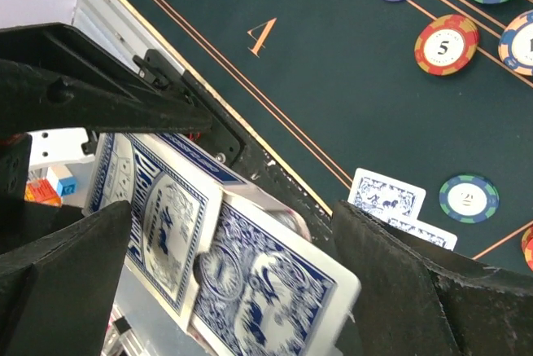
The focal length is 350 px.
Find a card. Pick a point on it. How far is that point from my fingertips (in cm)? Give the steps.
Where the fingertips would meet: at (227, 228), depth ≈ 14.8 cm
Card: at (382, 195), depth ≈ 33.2 cm
Ahead = object depth − fingertip depth = 33.2 − 14.8 = 18.4 cm
Right of the fingertips ≈ 14.4 cm
Down from the fingertips ≈ 0.2 cm
Total distance = √(ahead² + right² + down²) = √(18.4² + 14.4² + 0.2²) = 23.4 cm
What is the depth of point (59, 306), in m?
0.089
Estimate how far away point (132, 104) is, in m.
0.134
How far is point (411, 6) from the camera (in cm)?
28.4
